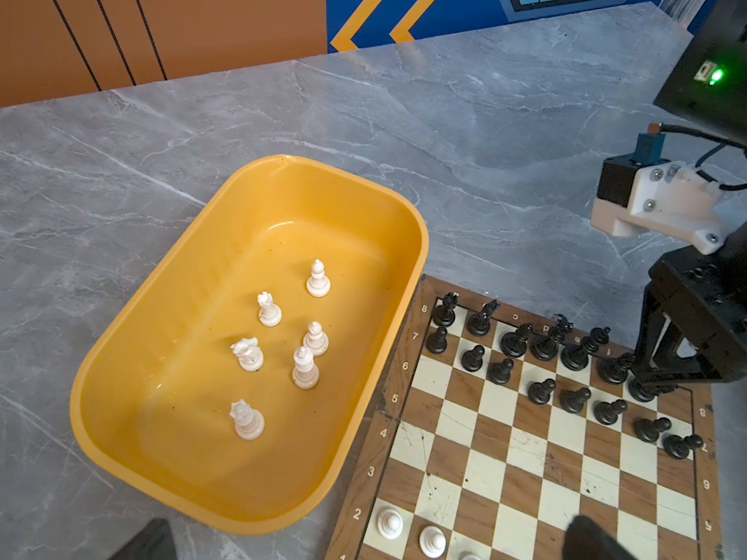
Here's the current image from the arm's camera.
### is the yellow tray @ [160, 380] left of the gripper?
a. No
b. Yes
b. Yes

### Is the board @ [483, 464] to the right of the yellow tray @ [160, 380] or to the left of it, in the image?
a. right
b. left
a. right

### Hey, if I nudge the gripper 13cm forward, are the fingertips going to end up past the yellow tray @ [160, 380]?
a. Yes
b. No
b. No

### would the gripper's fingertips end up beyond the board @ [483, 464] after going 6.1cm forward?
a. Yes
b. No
b. No

